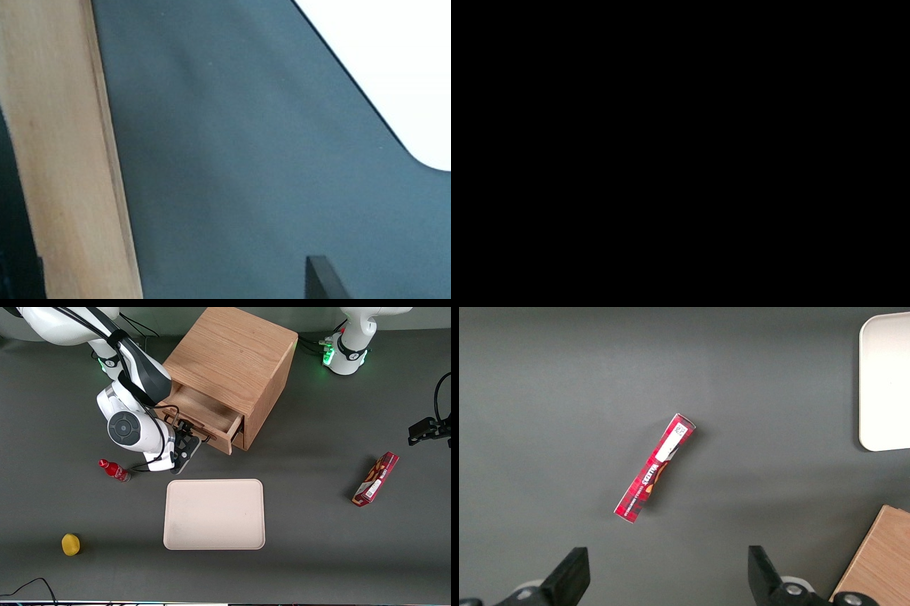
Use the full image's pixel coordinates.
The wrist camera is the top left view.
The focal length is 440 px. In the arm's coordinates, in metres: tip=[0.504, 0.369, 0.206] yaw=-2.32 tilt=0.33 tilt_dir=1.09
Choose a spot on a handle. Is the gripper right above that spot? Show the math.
Handle: at (0, 204)
Where the gripper would land: (274, 120)
Error right in the picture ~ -0.021 m
Error up in the picture ~ 0.043 m (as if seen from straight overhead; perspective puts the point's pixel below the landing spot)
Picture right, in the arm's axes = (cos(yaw), sin(yaw)) = (cos(-2.32), sin(-2.32)) = (-0.681, -0.732)
Picture up, in the arm's axes = (-sin(yaw), cos(yaw)) = (0.732, -0.681)
Move = error right * picture right + error up * picture up = -0.021 * (-0.681, -0.732) + 0.043 * (0.732, -0.681) = (0.046, -0.014) m
Target = tip + move = (0.504, 0.369) + (0.046, -0.014) = (0.550, 0.355) m
Distance to move = sqrt(0.046**2 + (-0.014)**2) = 0.048 m
Lined up (within 0.02 m)? 0.048 >= 0.02, so no
